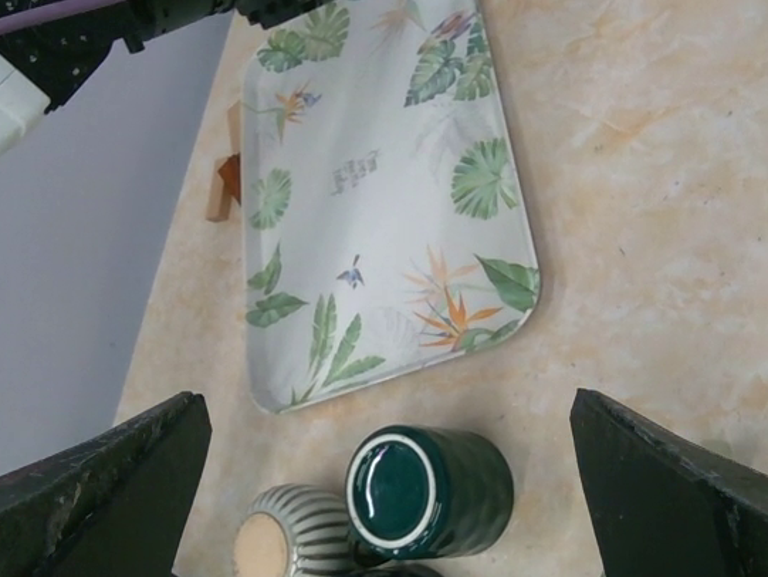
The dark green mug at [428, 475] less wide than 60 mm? no
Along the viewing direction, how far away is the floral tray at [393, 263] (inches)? around 21.0 in
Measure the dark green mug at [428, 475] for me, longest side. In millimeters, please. around 113 mm
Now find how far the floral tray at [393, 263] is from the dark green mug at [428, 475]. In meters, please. around 0.218 m
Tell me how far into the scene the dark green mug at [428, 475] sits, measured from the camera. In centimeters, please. around 37.0 cm
